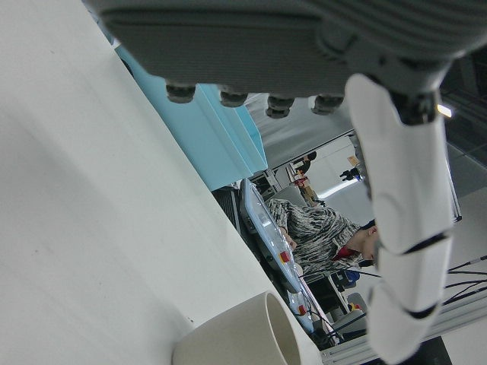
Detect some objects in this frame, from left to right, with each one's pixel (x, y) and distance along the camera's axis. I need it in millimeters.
- light blue plastic bin: [224, 146], 638 mm
- white cup: [256, 331], 293 mm

